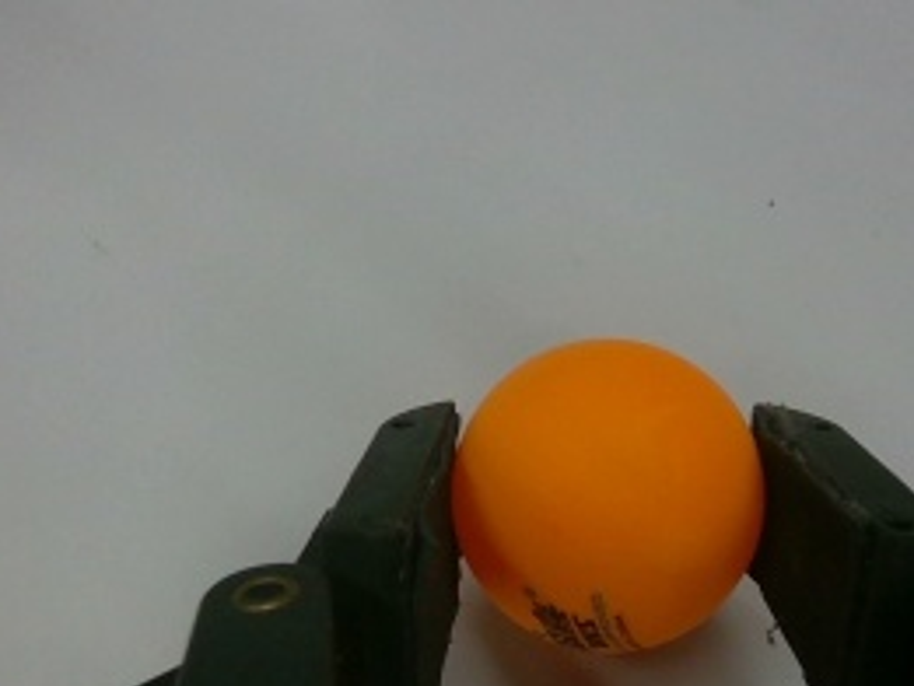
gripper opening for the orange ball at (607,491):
3.3 cm
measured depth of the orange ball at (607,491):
7.2 cm
